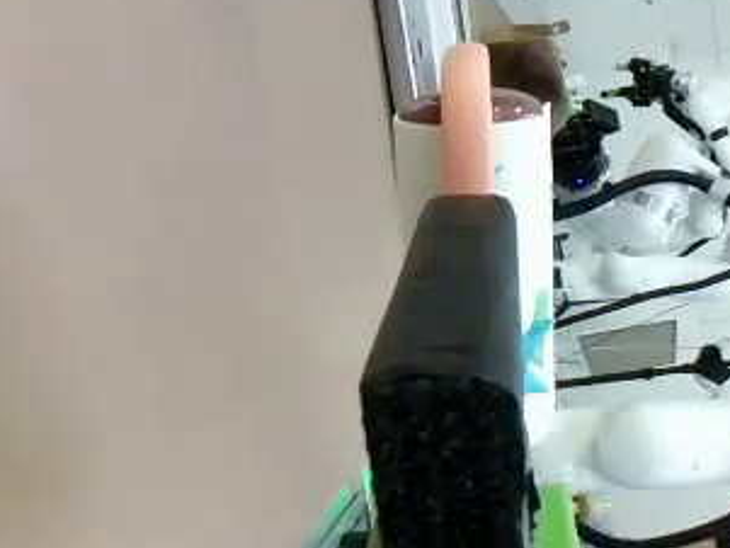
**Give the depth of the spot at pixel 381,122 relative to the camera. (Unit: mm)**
804 millimeters.

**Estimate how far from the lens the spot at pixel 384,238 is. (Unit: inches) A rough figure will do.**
30 inches.

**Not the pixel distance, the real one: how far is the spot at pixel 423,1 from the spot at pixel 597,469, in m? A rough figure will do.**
0.62 meters.

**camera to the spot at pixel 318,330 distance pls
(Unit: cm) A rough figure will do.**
58 centimeters.

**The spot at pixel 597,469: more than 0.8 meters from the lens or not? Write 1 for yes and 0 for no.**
1

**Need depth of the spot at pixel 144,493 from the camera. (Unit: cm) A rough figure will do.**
35 centimeters.

